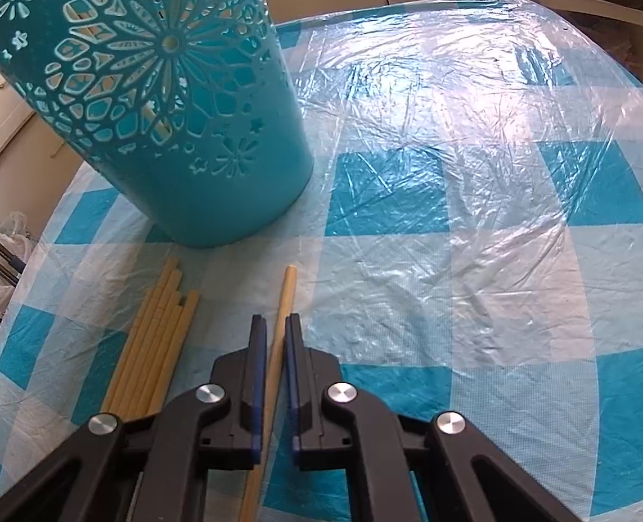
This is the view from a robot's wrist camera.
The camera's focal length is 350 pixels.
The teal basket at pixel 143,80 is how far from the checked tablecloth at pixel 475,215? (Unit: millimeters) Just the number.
136

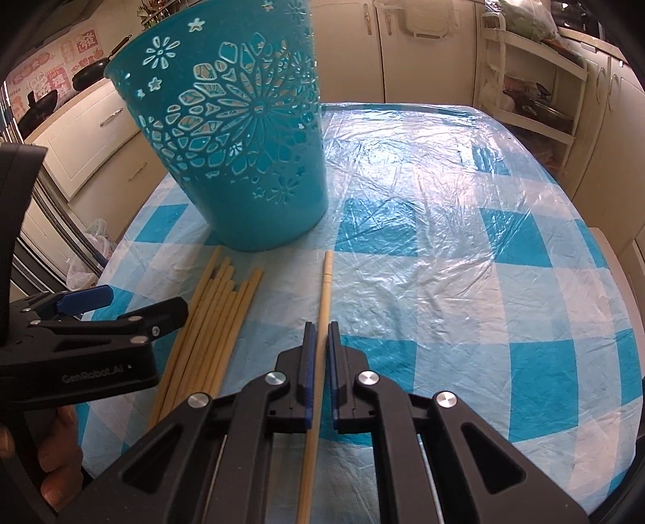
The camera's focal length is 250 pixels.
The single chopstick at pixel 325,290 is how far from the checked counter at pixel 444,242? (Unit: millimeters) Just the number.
86

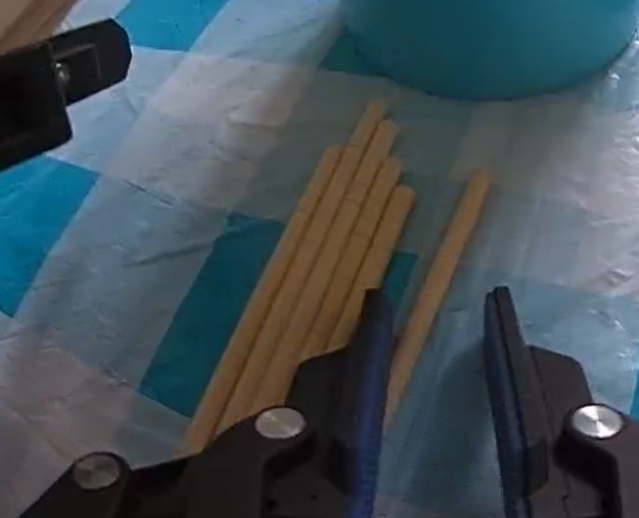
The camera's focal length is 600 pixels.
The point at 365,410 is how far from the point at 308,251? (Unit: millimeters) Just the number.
65

